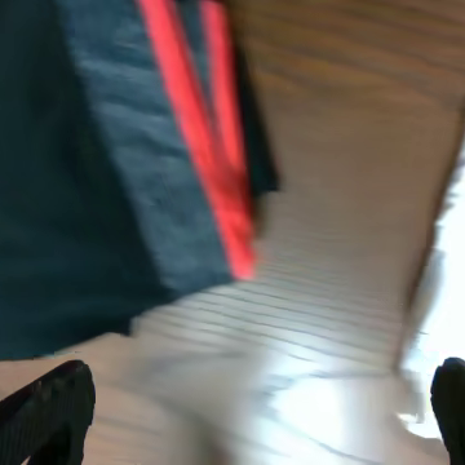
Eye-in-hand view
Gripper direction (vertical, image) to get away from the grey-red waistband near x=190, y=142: down.
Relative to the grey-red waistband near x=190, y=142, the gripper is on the right.
